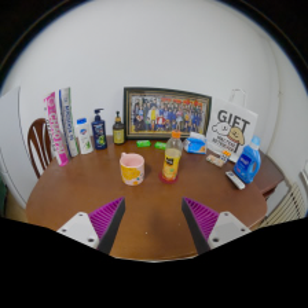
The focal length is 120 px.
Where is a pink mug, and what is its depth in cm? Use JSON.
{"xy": [132, 168], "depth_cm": 41.9}
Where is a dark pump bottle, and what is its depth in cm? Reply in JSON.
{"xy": [99, 129], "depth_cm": 61.1}
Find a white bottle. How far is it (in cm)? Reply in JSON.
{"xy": [83, 136], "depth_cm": 57.2}
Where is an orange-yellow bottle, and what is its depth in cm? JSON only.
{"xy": [172, 161], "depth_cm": 44.4}
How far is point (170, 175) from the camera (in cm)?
48.1
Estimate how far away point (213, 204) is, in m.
0.397
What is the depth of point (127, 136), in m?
0.782
